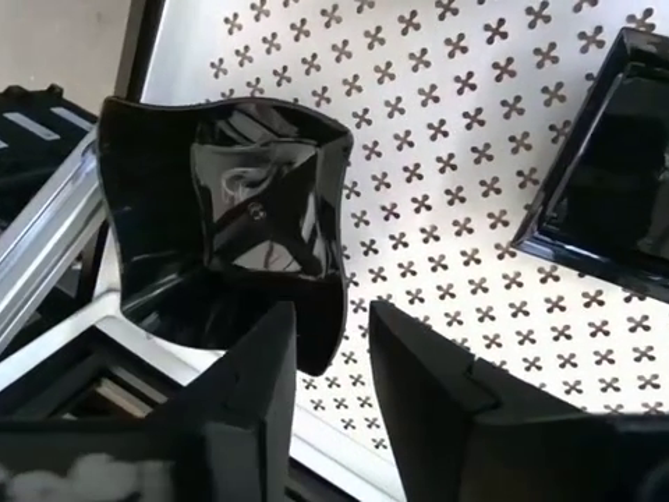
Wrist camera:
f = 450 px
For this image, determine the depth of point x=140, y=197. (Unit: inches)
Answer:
Roughly 5.8 in from the viewpoint.
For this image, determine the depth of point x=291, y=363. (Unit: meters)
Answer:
About 0.087 m.
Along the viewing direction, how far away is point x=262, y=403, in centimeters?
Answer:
Roughly 6.1 cm.
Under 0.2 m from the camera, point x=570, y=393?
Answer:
Yes.
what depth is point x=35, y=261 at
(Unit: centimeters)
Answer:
16.4 cm or so.
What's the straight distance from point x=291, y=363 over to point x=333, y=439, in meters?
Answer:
approx 0.137 m
